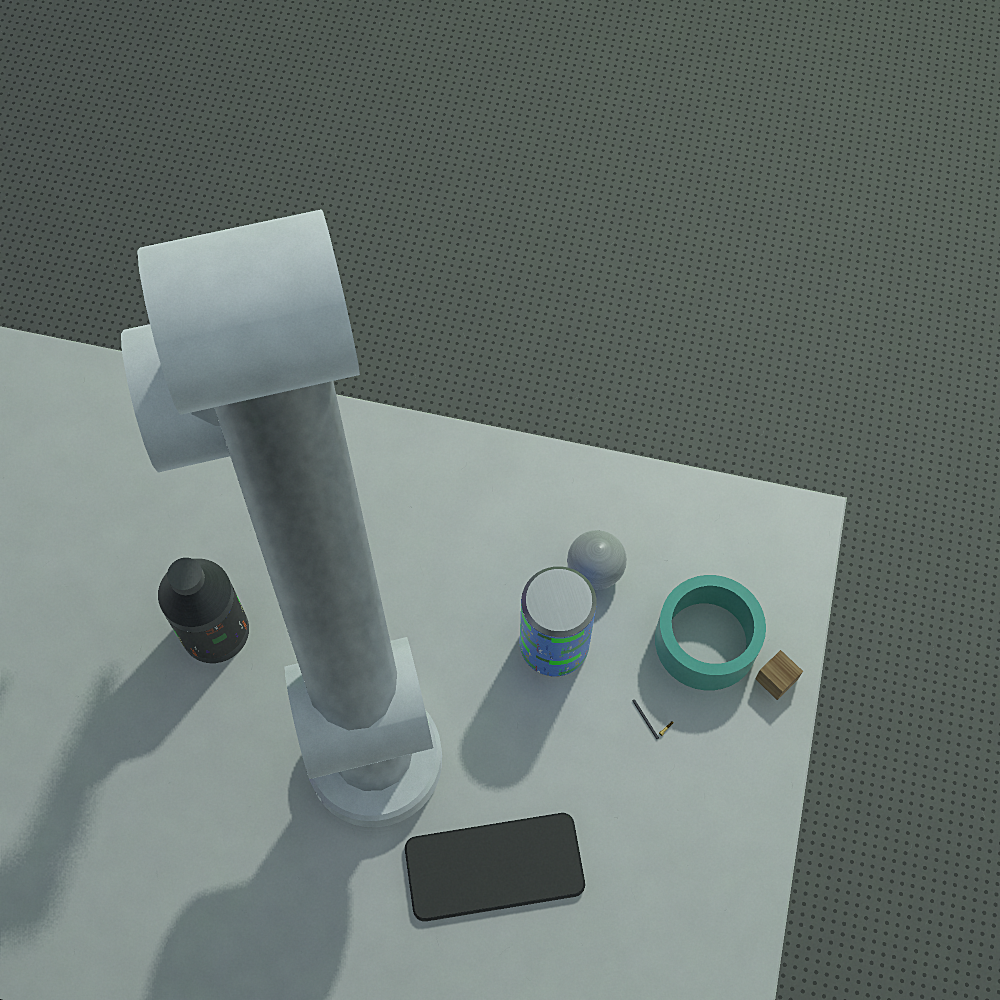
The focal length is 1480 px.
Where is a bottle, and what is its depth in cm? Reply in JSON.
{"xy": [203, 609], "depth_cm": 129.1}
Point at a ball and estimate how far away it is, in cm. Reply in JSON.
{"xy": [598, 558], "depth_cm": 137.7}
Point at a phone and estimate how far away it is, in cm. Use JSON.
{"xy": [494, 867], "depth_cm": 130.7}
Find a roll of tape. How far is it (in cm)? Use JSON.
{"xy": [723, 598], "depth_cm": 139.6}
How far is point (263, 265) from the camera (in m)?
0.774
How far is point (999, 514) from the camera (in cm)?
238.4
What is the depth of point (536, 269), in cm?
257.4
